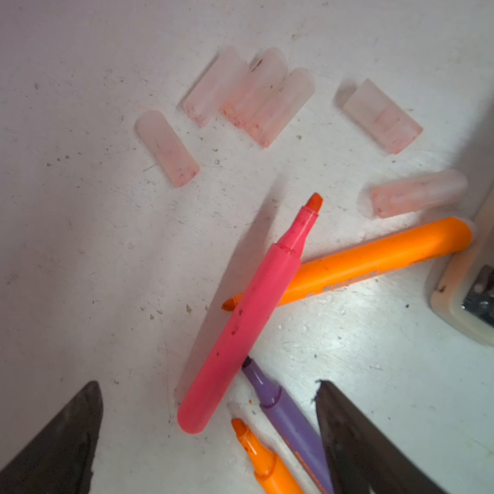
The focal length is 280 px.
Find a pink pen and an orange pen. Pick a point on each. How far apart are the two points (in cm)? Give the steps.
Pink pen: pixel (242, 326), depth ≈ 12.8 cm
Orange pen: pixel (380, 258), depth ≈ 12.9 cm
Difference across the image ≈ 7.1 cm
Depth difference = 12.9 - 12.8 = 0.1 cm
Straight-line distance = sqrt(difference across the image^2 + depth difference^2) = sqrt(7.1^2 + 0.1^2) = 7.1 cm
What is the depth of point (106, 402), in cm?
14.9
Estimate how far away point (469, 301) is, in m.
0.13
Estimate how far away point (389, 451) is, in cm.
7.0
